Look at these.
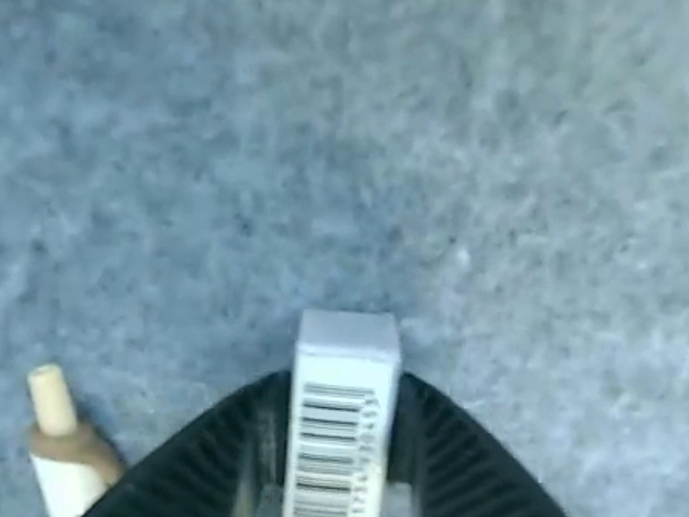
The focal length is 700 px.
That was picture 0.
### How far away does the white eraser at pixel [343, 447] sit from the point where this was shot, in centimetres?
Approximately 10.9 centimeters.

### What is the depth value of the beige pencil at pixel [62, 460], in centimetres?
Approximately 12.1 centimeters.

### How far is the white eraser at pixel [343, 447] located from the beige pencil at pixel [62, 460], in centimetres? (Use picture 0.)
Approximately 5.0 centimeters.

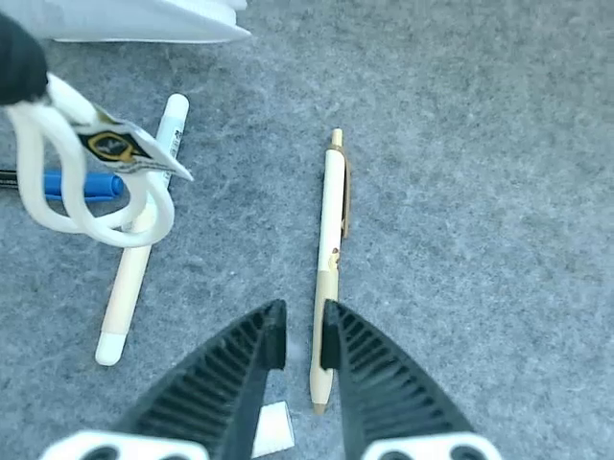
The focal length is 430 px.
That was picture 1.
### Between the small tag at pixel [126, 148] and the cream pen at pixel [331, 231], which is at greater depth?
The cream pen.

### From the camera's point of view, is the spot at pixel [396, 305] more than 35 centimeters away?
No.

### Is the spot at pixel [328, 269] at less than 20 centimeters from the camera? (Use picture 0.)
Yes.

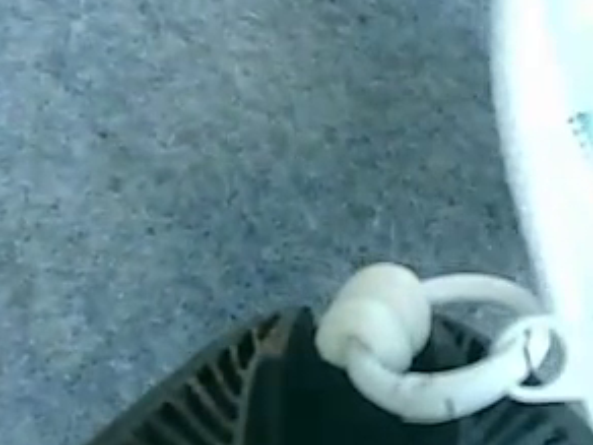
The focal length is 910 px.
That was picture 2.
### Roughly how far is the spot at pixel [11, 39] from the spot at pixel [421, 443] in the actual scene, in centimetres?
Approximately 21.3 centimeters.

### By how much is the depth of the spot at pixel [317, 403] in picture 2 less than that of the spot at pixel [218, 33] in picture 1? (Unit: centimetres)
13.6 centimeters.

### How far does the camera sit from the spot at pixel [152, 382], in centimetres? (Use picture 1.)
Approximately 20.7 centimeters.

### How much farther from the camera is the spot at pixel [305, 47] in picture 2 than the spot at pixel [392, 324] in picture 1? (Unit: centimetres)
8.0 centimeters.

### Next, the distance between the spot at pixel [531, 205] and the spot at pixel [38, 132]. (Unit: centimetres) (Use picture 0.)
Approximately 7.9 centimeters.

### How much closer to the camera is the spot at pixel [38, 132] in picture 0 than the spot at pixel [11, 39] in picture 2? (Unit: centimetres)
16.6 centimeters.

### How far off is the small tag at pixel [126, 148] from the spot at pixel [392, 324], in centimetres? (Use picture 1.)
Approximately 14.7 centimeters.

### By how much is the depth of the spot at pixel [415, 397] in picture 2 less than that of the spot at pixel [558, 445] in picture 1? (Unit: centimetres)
11.1 centimeters.

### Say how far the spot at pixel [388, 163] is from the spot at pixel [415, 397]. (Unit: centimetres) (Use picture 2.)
Approximately 18.2 centimeters.

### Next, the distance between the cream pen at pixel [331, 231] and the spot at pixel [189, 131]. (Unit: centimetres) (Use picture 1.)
Approximately 9.5 centimeters.

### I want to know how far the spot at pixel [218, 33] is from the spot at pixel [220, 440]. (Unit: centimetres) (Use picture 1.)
Approximately 22.5 centimeters.

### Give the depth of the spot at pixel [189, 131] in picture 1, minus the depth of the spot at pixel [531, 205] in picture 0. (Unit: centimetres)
12.2 centimeters.

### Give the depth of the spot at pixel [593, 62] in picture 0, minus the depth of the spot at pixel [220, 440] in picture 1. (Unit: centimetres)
2.6 centimeters.

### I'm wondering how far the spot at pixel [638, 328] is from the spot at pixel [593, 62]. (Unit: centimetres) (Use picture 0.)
Approximately 4.4 centimeters.

